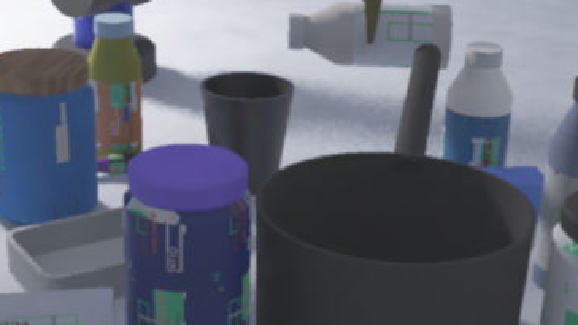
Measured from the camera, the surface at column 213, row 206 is 23.9 in away.
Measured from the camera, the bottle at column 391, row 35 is 37.4 in away.
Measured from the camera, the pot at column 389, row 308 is 25.3 in away.
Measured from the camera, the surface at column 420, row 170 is 31.0 in away.
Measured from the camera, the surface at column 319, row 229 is 31.2 in away.
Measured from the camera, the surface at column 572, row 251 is 25.9 in away.
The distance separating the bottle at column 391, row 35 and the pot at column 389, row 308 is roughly 14.1 in.
